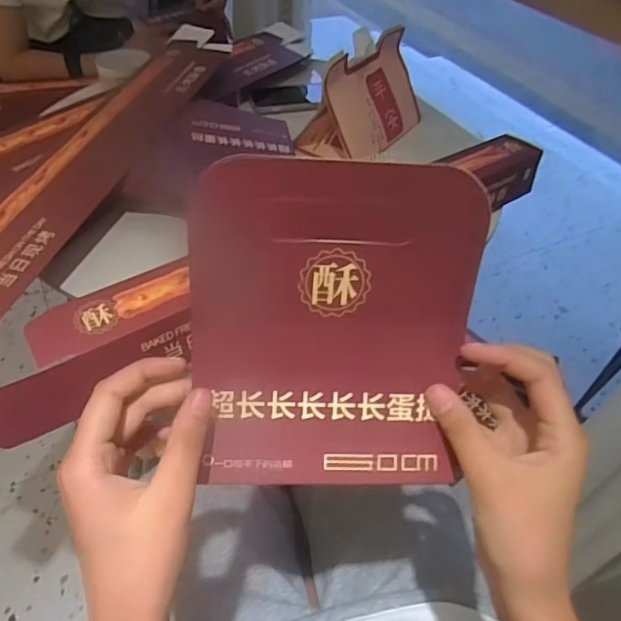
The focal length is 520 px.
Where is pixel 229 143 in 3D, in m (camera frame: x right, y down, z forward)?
(-0.107, -0.219, 0.682)

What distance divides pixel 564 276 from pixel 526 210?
37.0cm

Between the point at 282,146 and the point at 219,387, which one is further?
the point at 282,146

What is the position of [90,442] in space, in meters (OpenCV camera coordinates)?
(-0.101, 0.061, 0.238)

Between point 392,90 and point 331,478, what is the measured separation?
0.66 meters

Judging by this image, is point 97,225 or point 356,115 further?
point 356,115

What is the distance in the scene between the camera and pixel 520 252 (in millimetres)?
1823

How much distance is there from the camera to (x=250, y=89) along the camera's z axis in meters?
0.84

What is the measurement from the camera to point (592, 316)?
1594mm

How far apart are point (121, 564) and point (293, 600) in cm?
31.9

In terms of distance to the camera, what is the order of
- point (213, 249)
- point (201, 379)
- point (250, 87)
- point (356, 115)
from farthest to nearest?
point (250, 87) > point (356, 115) > point (201, 379) > point (213, 249)

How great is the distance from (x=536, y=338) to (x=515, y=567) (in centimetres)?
141.4

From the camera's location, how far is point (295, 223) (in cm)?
24.9

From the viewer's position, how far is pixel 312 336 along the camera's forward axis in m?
0.28

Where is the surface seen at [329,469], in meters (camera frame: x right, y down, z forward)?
(0.011, 0.087, 0.284)

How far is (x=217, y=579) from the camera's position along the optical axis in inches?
19.63

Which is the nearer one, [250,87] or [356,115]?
[356,115]

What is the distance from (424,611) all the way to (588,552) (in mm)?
504

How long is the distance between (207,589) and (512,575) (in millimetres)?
336

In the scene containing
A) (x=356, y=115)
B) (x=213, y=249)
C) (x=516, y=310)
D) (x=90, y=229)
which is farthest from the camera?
(x=516, y=310)

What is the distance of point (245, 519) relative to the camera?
22.01 inches

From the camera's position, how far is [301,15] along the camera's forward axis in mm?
1416

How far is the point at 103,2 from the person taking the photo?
1.06 meters
